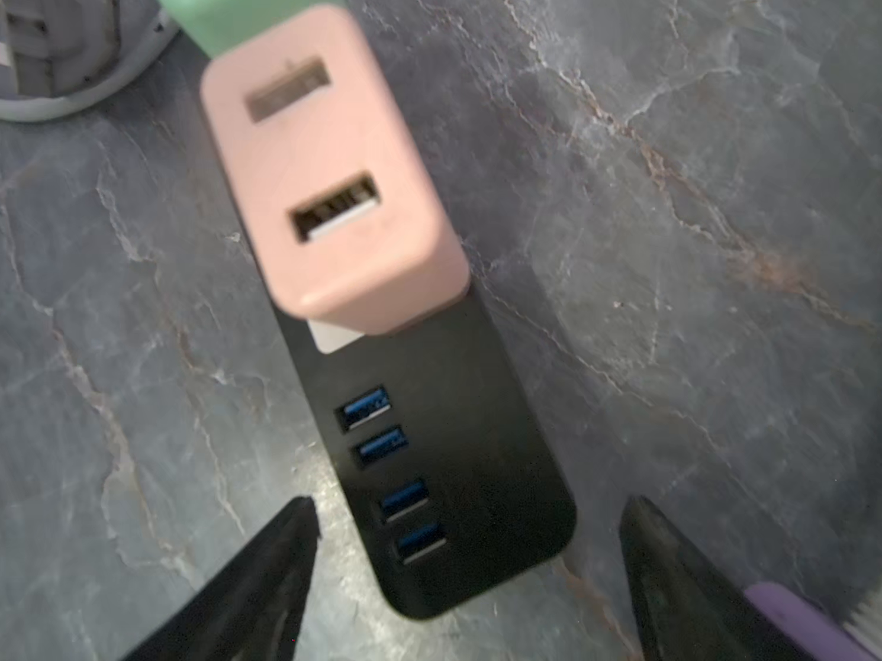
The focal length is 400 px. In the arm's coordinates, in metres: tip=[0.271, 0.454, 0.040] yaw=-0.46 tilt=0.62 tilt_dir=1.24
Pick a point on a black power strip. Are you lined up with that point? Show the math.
Black power strip: pixel (458, 496)
Going straight down, the gripper lands at: (461, 521)
Error right in the image ~ 0.000 m
Error up in the image ~ 0.006 m
Image right, in the arm's axes = (cos(yaw), sin(yaw)) = (cos(-0.46), sin(-0.46)) = (0.896, -0.444)
Image up, in the arm's axes = (-sin(yaw), cos(yaw)) = (0.444, 0.896)
Move = error right * image right + error up * image up = 0.000 * (0.896, -0.444) + 0.006 * (0.444, 0.896) = (0.003, 0.005) m
New position = tip + move = (0.271, 0.454) + (0.003, 0.005) = (0.274, 0.459) m
Length of the move = sqrt(0.003**2 + 0.005**2) = 0.006 m
Lined up (within 0.02 m)? 0.006 < 0.02, so yes
